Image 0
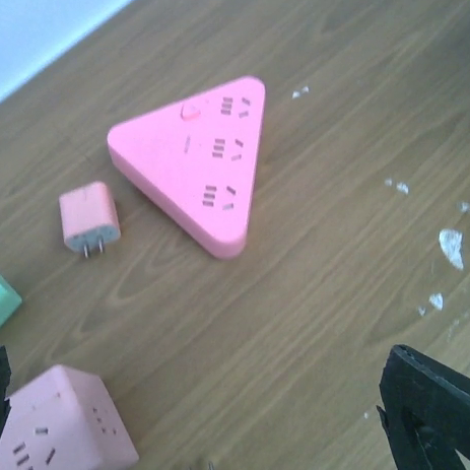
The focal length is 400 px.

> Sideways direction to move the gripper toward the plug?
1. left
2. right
1
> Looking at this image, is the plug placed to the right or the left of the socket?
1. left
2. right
1
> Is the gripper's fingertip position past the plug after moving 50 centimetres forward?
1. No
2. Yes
2
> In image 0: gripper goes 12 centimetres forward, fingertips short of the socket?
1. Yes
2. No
1
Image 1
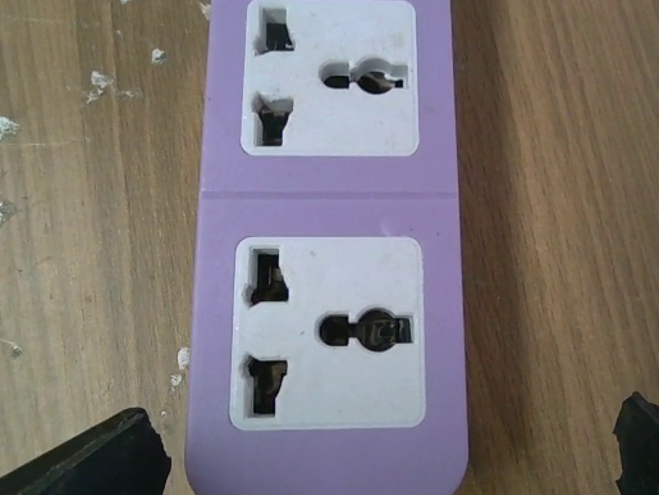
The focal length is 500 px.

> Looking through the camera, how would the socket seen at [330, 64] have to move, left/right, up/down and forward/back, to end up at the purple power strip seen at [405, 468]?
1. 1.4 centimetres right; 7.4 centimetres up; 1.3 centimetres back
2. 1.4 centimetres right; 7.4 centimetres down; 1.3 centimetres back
2
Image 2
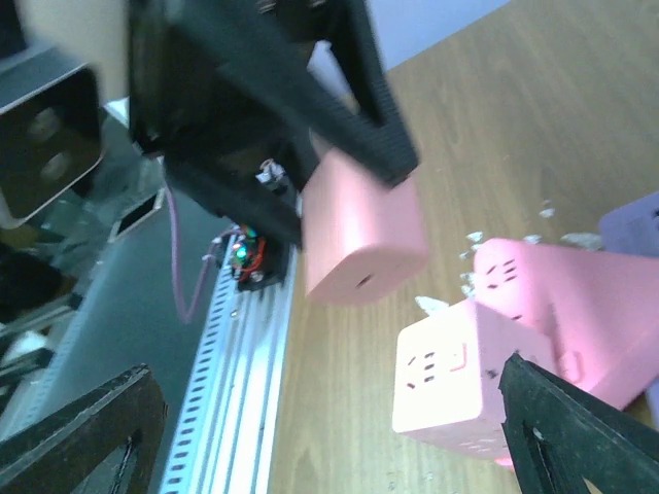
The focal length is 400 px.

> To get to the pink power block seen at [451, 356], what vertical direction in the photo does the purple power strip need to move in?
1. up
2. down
2
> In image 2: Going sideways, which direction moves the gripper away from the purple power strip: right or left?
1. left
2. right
1
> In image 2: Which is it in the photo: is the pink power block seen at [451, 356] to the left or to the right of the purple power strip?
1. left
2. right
1
